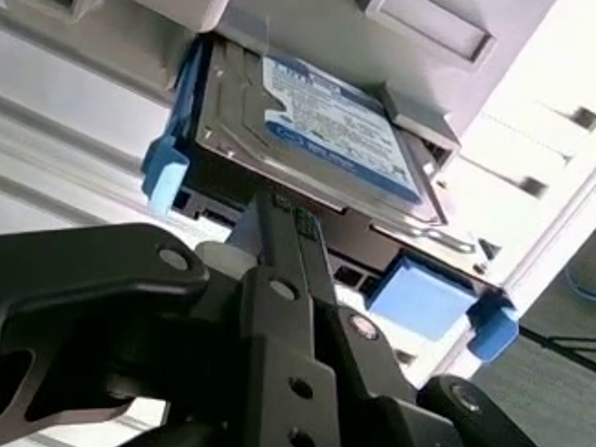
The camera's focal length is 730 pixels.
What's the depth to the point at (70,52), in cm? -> 33.7cm
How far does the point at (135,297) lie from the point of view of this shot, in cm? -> 10.2cm
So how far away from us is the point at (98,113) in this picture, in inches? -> 13.8in
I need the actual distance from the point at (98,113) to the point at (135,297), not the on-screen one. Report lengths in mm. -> 267mm
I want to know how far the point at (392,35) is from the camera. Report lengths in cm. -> 33.4cm
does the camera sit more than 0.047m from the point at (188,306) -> yes
